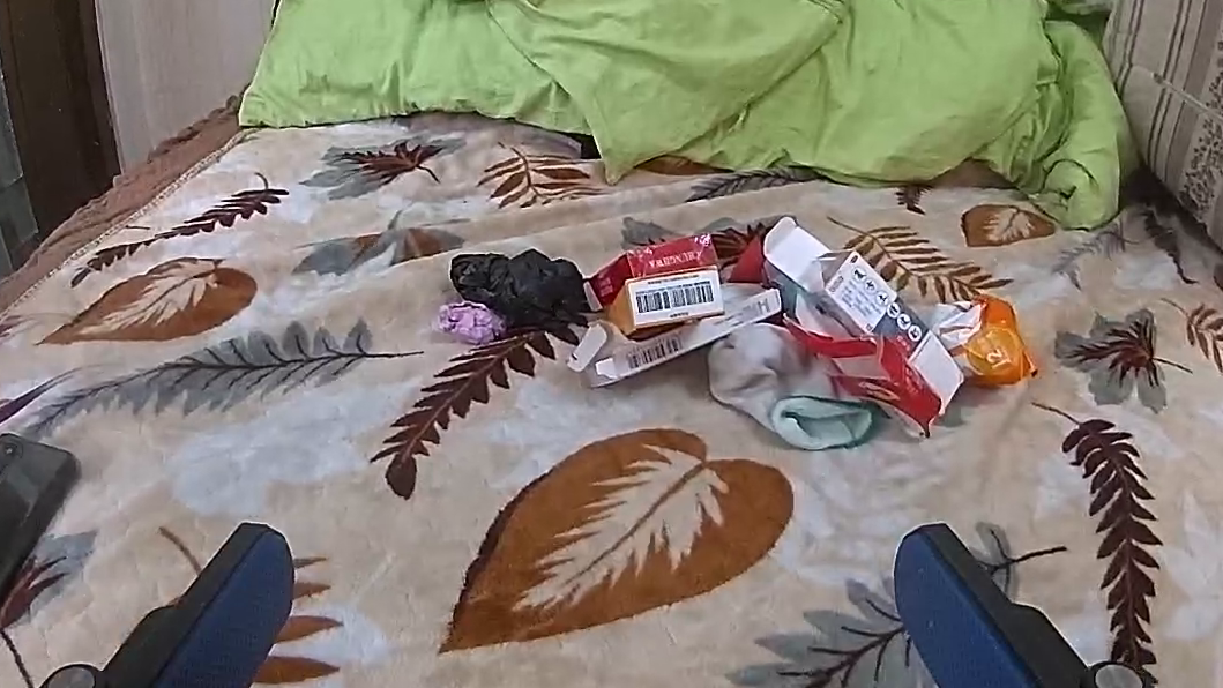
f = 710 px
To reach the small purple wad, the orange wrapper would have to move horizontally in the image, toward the left.
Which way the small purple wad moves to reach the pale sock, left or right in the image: right.
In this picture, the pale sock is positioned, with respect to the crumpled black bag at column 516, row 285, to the right.
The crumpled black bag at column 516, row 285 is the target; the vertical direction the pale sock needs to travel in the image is up.
